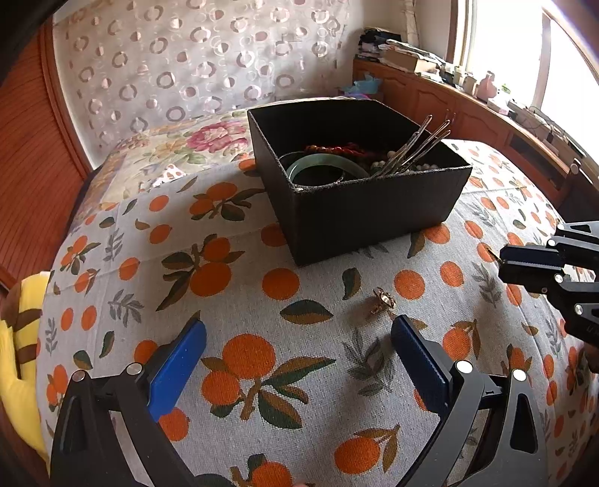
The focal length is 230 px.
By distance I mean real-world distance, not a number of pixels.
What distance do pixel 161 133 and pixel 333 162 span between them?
1.158 m

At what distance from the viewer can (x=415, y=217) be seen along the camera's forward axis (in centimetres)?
13.6

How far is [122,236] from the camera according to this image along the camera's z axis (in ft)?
0.522

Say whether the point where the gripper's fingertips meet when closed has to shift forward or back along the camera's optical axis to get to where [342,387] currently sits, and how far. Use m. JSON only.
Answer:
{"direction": "back", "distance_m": 0.033}

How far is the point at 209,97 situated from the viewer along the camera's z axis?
1430 mm

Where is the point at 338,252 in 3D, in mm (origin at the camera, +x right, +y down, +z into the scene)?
(24, -2, 138)

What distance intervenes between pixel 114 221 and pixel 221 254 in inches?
5.43

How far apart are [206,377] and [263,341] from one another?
3.6 cm

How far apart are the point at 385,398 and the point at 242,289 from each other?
0.099m

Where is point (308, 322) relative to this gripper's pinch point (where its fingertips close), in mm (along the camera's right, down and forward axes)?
(5, 1, -12)

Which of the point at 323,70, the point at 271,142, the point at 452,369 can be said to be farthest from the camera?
the point at 323,70

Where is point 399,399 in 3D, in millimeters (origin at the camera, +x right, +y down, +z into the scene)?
(50, 72, 91)

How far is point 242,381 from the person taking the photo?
100 millimetres

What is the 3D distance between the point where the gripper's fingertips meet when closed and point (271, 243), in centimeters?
5.0

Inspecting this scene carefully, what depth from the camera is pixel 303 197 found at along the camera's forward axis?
0.094m

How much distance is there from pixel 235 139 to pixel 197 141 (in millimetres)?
184

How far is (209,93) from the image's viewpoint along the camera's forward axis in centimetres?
140.0

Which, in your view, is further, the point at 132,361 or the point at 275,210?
the point at 275,210

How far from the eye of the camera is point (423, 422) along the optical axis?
0.081 m

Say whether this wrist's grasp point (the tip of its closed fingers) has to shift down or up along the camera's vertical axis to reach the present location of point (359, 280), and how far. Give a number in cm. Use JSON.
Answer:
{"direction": "up", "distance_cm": 2.0}

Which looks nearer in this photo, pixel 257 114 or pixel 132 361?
pixel 132 361

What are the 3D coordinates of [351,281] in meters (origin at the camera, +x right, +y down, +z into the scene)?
(0.031, 0.016, 0.132)

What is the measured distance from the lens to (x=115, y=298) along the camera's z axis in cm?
12.4

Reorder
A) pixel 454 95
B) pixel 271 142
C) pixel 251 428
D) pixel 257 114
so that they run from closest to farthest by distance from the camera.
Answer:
1. pixel 251 428
2. pixel 257 114
3. pixel 271 142
4. pixel 454 95

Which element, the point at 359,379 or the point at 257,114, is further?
the point at 257,114

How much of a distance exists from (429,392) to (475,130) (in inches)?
57.67

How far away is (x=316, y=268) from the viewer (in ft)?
0.453
